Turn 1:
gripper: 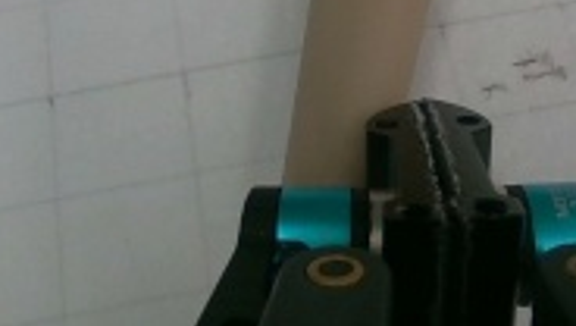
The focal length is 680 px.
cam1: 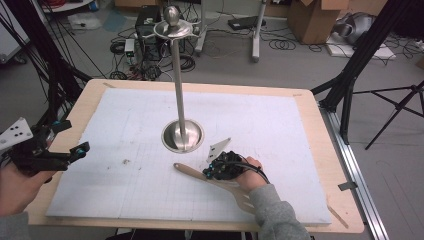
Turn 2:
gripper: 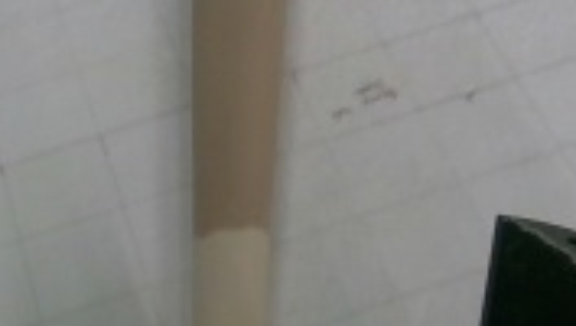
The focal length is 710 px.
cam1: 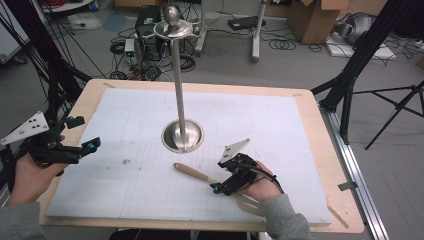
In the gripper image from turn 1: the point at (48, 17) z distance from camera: 131 mm
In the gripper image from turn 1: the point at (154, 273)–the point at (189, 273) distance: 6 mm
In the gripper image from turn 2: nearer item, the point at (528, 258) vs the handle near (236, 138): The point at (528, 258)
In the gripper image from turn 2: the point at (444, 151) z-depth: 166 mm
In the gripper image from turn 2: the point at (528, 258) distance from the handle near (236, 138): 75 mm
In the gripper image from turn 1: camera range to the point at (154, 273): 115 mm
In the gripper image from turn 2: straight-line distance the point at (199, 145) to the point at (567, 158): 80 mm
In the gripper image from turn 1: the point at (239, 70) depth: 124 mm
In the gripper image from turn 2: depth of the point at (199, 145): 158 mm
